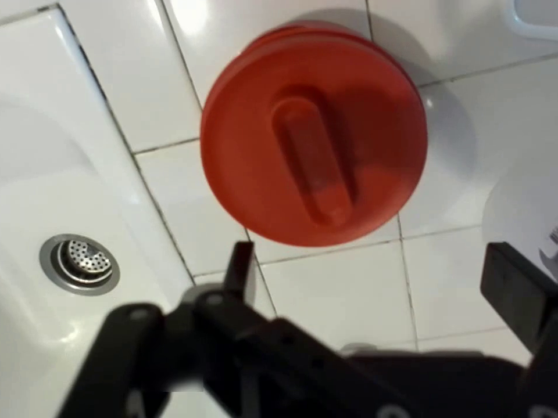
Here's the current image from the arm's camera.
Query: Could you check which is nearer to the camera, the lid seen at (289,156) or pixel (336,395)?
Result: Going with pixel (336,395).
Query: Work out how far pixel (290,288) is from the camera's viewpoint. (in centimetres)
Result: About 35.2 centimeters.
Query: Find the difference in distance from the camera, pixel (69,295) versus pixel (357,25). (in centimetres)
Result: 41.5 centimeters.
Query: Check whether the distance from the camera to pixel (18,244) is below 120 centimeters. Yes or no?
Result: Yes.
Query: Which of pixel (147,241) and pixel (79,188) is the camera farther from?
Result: My answer is pixel (79,188).
